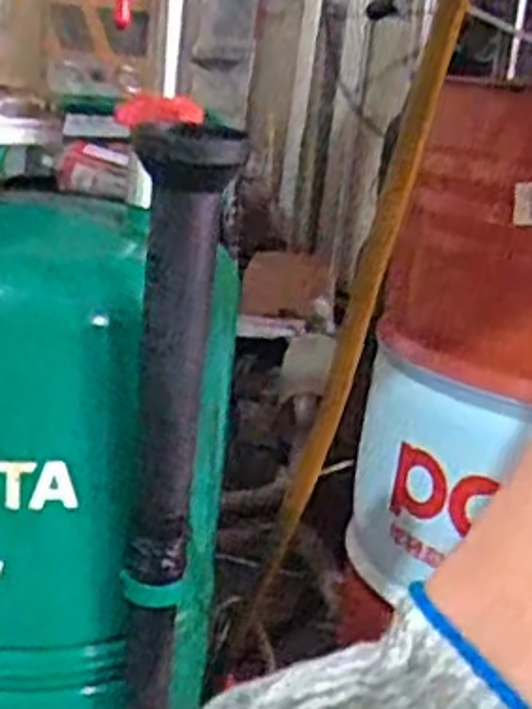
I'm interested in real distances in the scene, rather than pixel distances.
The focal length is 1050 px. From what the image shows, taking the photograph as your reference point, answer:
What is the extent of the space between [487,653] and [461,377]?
90.7 centimetres

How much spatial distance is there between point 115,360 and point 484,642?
585 mm

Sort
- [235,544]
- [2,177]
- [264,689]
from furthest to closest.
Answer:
[235,544] → [2,177] → [264,689]

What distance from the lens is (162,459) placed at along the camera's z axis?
0.83m

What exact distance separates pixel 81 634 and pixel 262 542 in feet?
3.76

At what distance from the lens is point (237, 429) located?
224.5 centimetres

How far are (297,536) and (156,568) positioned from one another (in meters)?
1.13

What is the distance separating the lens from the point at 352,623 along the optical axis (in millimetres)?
1919

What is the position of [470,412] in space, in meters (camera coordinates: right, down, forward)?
(0.219, 0.064, 1.165)

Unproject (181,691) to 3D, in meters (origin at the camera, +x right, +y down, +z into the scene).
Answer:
(-0.076, 0.302, 0.936)

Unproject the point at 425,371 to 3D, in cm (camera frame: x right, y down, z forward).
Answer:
(17.4, 1.9, 118.1)

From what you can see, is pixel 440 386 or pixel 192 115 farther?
pixel 440 386

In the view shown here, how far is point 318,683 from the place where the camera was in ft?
0.91

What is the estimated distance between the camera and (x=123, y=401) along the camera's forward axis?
0.82m

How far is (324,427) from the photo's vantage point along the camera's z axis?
1893 mm

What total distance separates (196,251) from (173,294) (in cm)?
3.7

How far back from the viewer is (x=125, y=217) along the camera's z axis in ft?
3.02

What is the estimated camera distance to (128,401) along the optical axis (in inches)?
32.35

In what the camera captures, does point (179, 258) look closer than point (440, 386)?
Yes

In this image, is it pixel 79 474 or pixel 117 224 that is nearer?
pixel 79 474

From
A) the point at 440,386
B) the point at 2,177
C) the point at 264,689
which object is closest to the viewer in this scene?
the point at 264,689

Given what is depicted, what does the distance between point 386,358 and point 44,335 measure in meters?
0.60

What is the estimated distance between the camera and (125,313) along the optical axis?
80.3 cm
